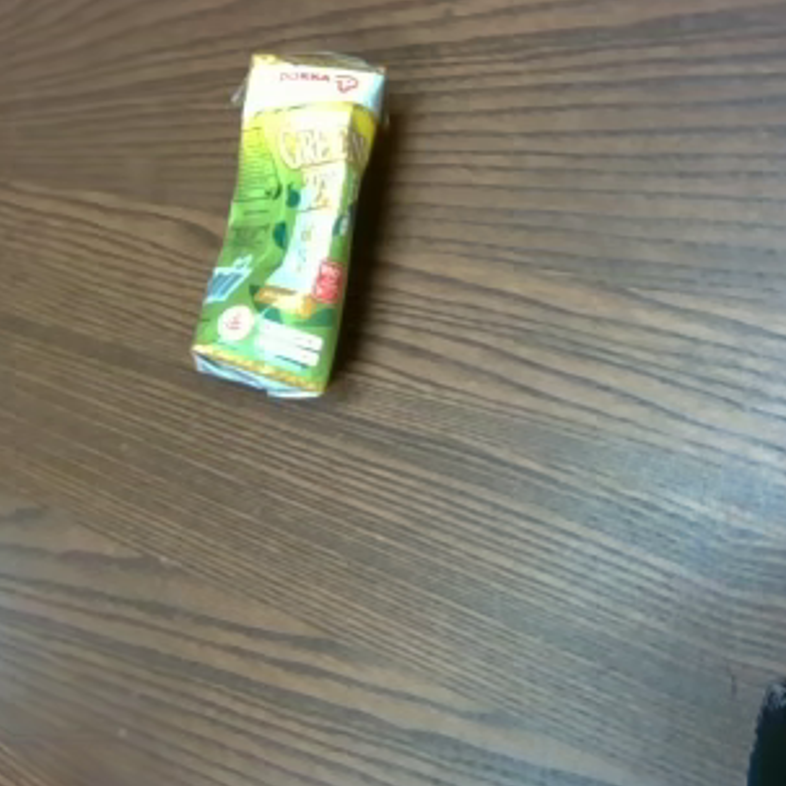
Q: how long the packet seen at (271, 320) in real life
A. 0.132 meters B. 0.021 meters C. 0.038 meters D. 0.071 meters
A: A
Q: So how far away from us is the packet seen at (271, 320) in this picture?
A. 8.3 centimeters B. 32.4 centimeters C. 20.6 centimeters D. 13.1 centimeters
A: B
